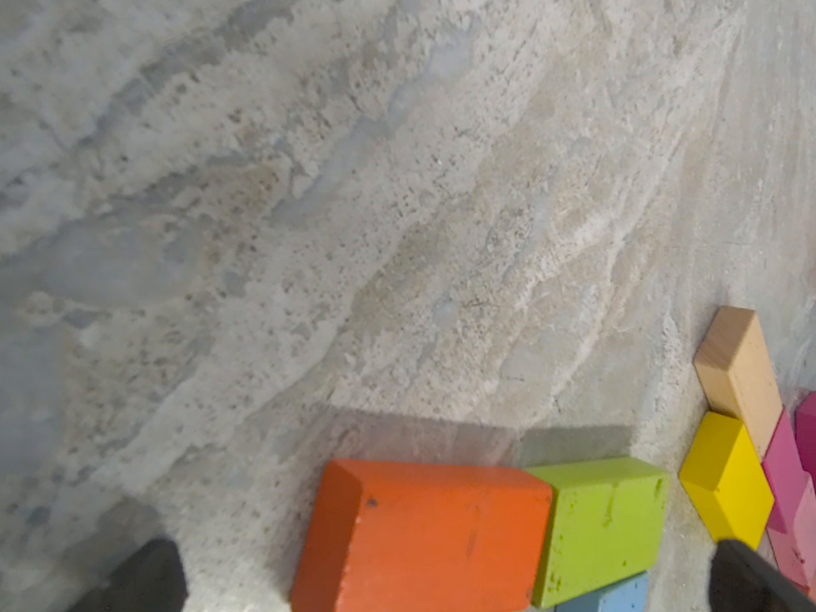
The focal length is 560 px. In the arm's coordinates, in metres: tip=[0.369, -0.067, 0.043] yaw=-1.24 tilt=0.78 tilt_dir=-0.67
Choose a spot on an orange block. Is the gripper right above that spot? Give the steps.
Orange block: at (420, 548)
Spot straight below the gripper: (393, 519)
Offset right in the image ≈ 0.007 m
Offset up in the image ≈ -0.008 m
Image right, in the arm's axes = (cos(yaw), sin(yaw)) = (cos(-1.24), sin(-1.24)) = (0.325, -0.946)
Image up, in the arm's axes = (-sin(yaw), cos(yaw)) = (0.946, 0.325)
Move = offset right * image right + offset up * image up = 0.007 * (0.325, -0.946) + (-0.008) * (0.946, 0.325) = (-0.005, -0.009) m
New position = tip + move = (0.369, -0.067) + (-0.005, -0.009) = (0.364, -0.076) m
Length of the move = sqrt((-0.005)^2 + (-0.009)^2) = 0.010 m
Lined up (within 0.02 m)? 0.010 < 0.02, so yes
